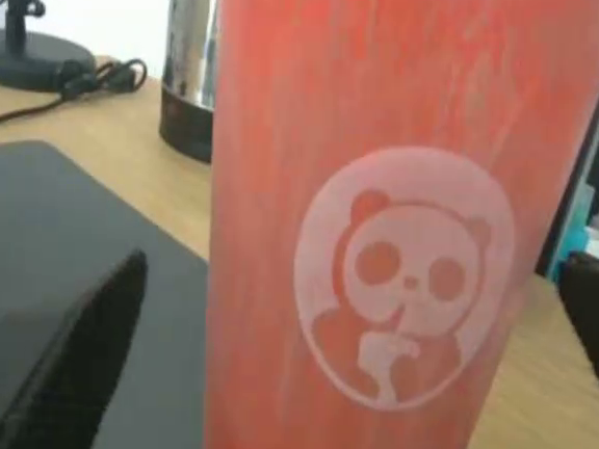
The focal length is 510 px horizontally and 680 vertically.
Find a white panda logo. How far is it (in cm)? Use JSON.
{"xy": [407, 242], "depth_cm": 8.7}
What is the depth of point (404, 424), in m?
0.10
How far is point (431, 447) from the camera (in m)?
0.11
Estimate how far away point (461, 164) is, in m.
0.08
